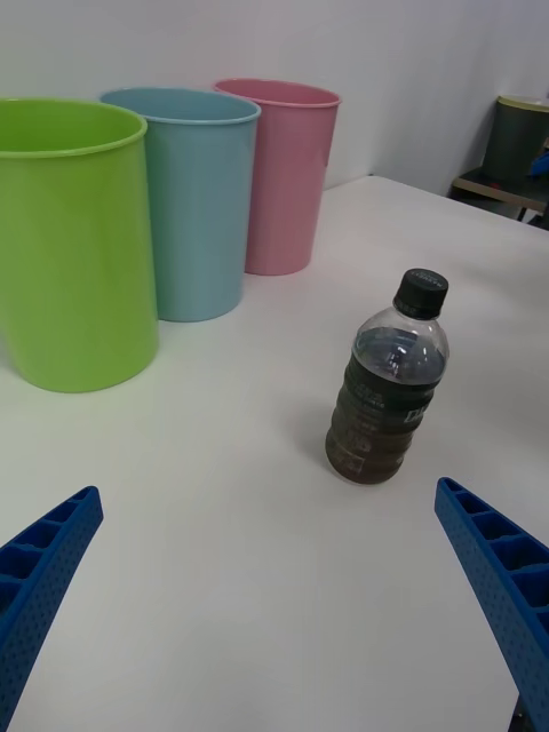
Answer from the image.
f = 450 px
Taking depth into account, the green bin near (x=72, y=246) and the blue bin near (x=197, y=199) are 15.0 centimeters apart.
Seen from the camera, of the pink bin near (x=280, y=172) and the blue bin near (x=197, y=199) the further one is the pink bin.
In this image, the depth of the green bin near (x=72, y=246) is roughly 34.3 centimeters.
